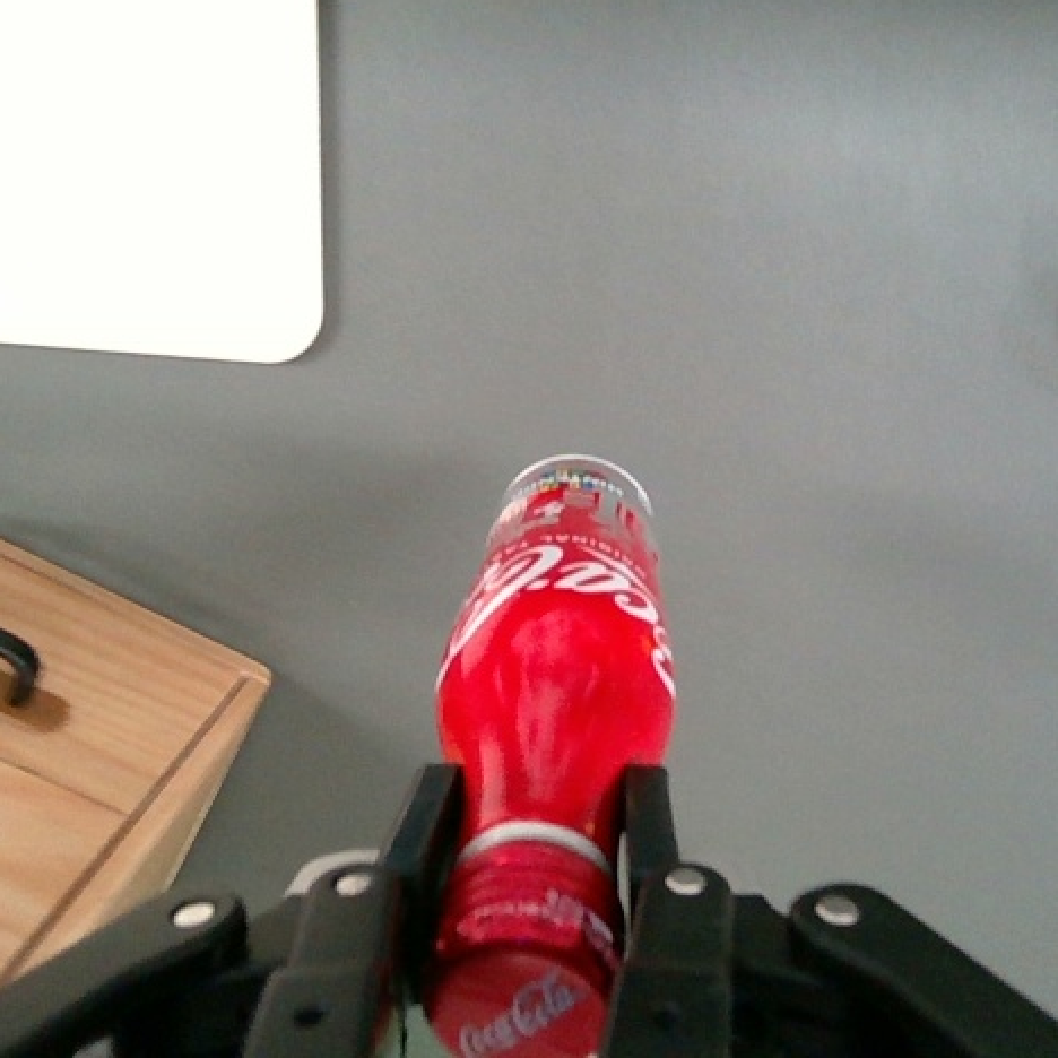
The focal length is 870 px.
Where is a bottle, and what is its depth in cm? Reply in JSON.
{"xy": [557, 674], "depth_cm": 16.3}
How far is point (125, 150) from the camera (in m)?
0.482
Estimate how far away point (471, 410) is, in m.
0.535
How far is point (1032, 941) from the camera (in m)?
0.680
